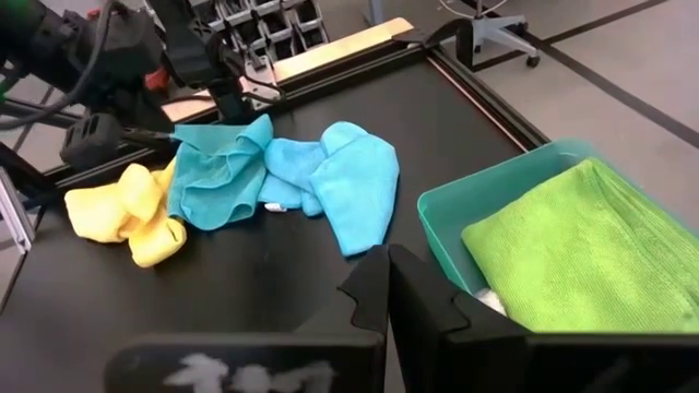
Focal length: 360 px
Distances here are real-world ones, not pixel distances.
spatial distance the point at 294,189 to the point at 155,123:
185 mm
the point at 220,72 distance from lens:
543 mm
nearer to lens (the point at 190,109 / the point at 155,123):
the point at 155,123
